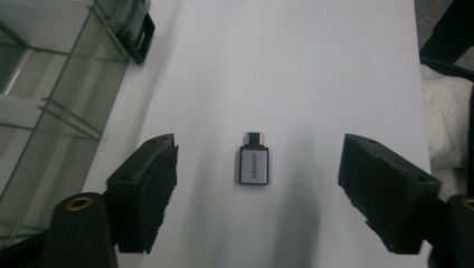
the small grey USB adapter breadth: 13 millimetres
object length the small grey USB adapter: 26 millimetres
